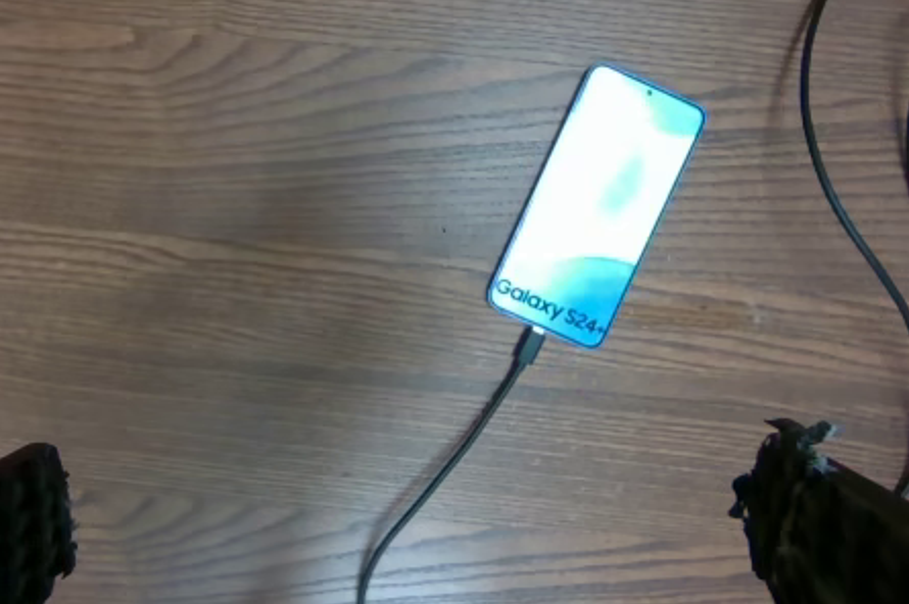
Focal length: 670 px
[request] How long does the phone measure from end to end (cm)? Tell me briefly.
[reply] Around 15.7 centimeters long.
[request] Please check if the phone's width goes beyond 5 centimeters. (yes/no)
[reply] yes
[request] Camera-to-phone range (cm)? Answer in a sentence.
[reply] I'd estimate 39.0 centimeters.
